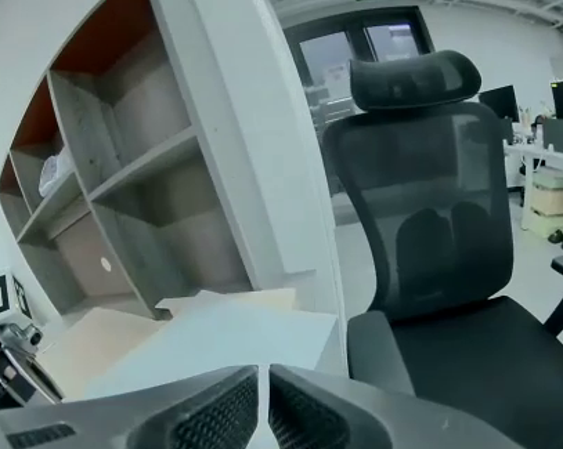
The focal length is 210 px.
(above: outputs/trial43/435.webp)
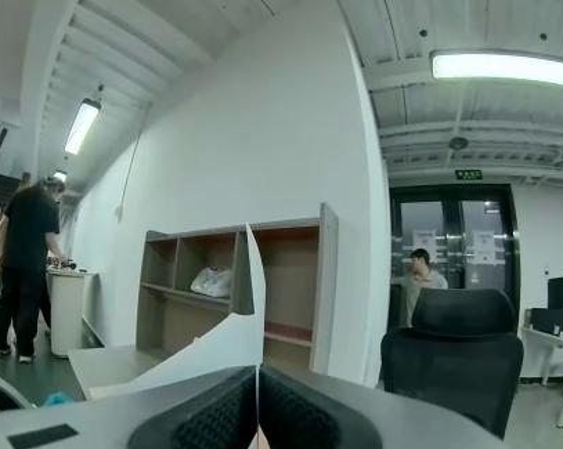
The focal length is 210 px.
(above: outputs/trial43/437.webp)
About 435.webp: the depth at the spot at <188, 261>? 45.0 cm
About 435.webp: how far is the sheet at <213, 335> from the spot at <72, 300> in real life 84.9 cm
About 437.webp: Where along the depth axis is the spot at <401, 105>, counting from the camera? 190.7 cm
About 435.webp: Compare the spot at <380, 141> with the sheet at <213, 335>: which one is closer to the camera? The sheet at <213, 335>
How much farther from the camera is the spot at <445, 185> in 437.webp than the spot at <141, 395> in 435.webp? 276.0 cm
